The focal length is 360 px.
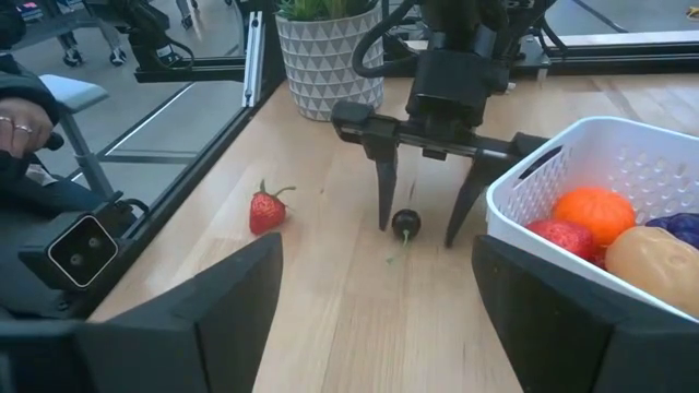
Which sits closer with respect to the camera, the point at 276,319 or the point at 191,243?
the point at 276,319

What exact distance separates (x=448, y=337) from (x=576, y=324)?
6.92 inches

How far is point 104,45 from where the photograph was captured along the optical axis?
462.1cm

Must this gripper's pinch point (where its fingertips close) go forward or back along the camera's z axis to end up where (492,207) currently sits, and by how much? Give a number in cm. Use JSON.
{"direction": "forward", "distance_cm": 8.4}

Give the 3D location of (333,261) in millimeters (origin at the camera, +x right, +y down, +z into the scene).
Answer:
(-12, 55, 287)

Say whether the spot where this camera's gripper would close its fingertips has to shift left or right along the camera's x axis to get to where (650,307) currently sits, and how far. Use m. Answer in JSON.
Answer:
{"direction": "right", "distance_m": 0.045}

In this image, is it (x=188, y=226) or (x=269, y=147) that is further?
(x=269, y=147)

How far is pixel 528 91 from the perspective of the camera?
49.4cm

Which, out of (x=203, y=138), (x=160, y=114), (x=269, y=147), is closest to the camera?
(x=269, y=147)

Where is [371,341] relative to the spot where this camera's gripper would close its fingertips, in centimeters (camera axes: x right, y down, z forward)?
(0.5, 7.8, 12.2)

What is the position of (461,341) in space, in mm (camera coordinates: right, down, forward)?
(73, 94, 225)

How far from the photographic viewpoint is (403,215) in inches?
11.44

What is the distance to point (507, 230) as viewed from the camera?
0.188m

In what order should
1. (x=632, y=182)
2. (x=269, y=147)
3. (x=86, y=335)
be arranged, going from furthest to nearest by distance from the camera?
1. (x=269, y=147)
2. (x=632, y=182)
3. (x=86, y=335)

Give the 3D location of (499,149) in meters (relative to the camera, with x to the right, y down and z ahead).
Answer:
(0.109, -0.032, 0.254)

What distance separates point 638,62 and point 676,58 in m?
0.046

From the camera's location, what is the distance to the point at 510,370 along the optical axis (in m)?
0.208

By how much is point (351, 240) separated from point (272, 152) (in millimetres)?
185

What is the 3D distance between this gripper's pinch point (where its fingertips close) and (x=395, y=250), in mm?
185

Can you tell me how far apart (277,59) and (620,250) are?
530mm

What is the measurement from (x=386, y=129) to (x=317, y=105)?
198mm

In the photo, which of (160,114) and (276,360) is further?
(160,114)

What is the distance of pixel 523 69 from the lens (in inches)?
20.19

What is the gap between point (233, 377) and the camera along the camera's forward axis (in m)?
0.069

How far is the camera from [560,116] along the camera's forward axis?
1.417ft

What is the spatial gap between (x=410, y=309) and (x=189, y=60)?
25.58 inches

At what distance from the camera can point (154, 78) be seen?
2.205ft
